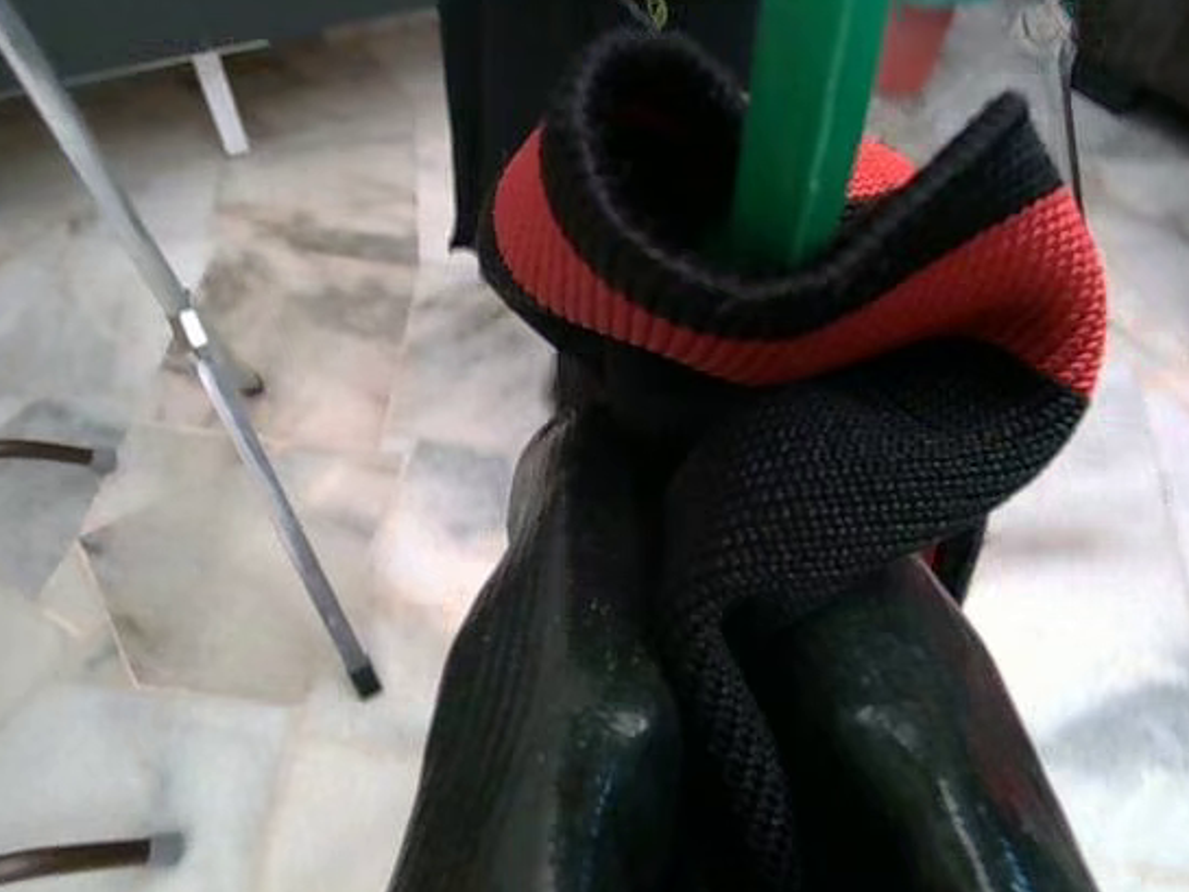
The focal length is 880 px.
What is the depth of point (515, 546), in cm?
6.8
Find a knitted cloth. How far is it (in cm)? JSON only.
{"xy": [843, 408], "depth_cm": 6.0}
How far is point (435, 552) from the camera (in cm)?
93.0
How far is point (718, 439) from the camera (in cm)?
6.3
